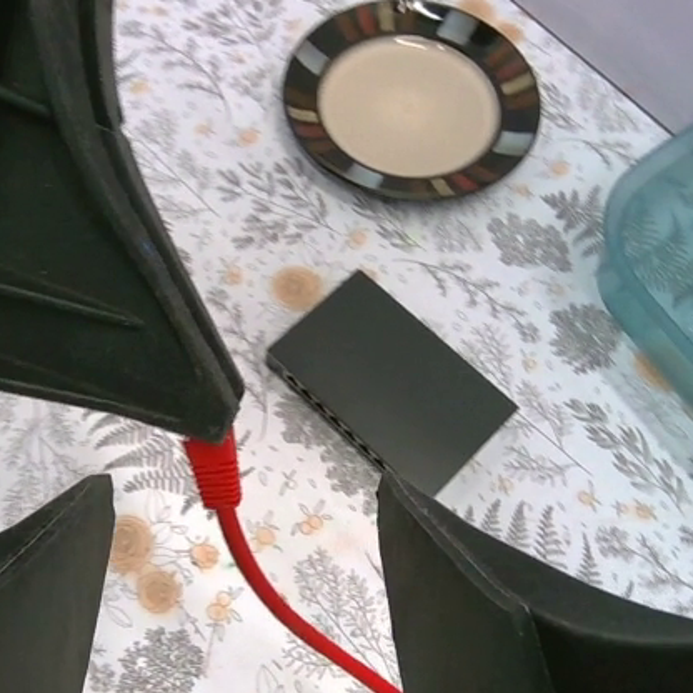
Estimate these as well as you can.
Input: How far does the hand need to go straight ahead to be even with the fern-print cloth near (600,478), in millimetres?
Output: 184
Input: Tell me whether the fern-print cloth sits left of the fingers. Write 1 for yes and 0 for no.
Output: 0
